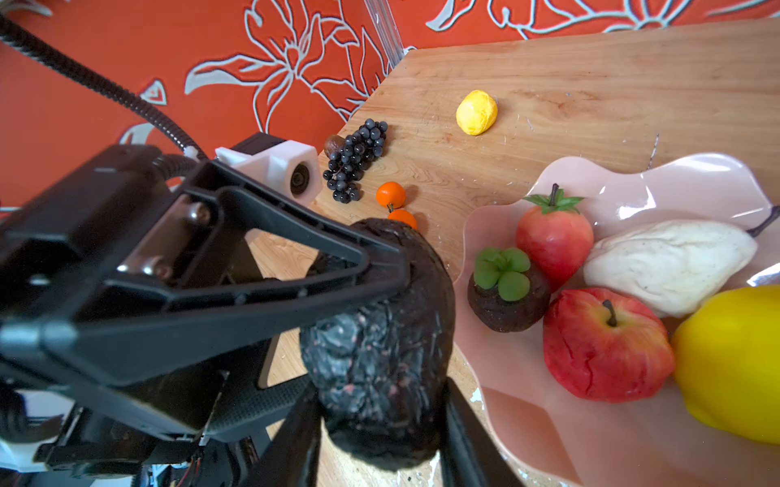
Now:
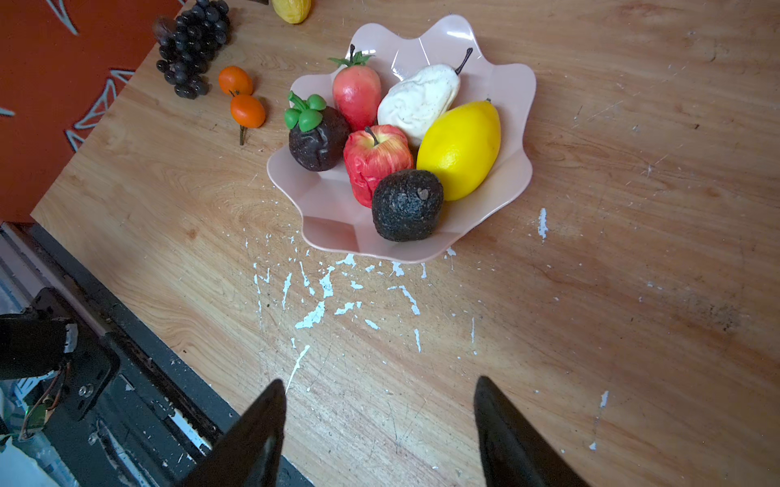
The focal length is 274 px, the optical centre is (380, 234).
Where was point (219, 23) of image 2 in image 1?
[378, 140]
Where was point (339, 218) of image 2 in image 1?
[526, 396]
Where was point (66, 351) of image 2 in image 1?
[200, 444]
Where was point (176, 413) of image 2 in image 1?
out of view
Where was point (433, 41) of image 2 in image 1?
[669, 180]
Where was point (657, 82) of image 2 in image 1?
out of view
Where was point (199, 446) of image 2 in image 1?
out of view
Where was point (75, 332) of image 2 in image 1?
[211, 424]
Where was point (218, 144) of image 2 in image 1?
hidden
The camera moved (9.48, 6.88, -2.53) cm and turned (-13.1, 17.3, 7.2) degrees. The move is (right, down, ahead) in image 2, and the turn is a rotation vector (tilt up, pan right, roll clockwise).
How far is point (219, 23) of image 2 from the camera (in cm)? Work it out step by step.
Match in image 1: (378, 140)
Lens distortion: small, but non-square pixels can throw off triangulation
Depth by eye ≈ 45.0 cm
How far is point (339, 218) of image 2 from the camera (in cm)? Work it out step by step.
Match in image 1: (526, 396)
Lens distortion: small, but non-square pixels can throw off triangulation
Depth by eye ≈ 28.3 cm
